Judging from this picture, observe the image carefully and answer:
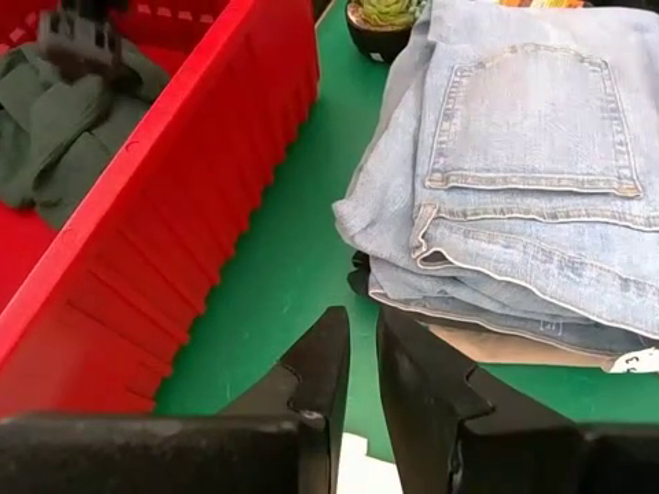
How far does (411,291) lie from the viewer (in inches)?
13.57

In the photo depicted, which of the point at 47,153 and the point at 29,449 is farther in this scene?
the point at 47,153

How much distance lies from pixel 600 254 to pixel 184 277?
31.1 centimetres

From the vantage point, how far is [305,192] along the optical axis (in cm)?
49.0

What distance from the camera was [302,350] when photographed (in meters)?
0.079

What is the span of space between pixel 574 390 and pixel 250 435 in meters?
0.401

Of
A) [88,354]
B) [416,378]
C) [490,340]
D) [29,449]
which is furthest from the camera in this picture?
[490,340]

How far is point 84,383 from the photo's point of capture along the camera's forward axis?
0.901 feet

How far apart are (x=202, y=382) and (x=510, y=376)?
26.7cm

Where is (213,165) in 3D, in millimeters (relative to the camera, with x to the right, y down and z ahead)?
(-92, -64, 347)

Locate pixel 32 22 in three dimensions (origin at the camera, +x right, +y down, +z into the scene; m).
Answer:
(-0.379, -0.286, 0.545)

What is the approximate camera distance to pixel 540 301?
30.4cm

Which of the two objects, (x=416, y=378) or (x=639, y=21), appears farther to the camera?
(x=639, y=21)

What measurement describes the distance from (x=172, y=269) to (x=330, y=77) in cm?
35.4

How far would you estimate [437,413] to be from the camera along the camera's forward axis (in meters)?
0.064

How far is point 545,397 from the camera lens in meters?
0.364

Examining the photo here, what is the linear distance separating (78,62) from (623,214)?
528 mm

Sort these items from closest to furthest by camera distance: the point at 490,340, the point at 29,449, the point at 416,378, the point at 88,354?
the point at 29,449, the point at 416,378, the point at 88,354, the point at 490,340

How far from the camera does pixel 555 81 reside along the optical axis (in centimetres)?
37.9

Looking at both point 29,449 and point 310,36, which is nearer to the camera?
point 29,449

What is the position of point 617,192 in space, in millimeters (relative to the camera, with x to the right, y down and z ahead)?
(204, -39, 325)

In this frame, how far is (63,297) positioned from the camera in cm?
22.4

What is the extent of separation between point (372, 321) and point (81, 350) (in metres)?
0.242
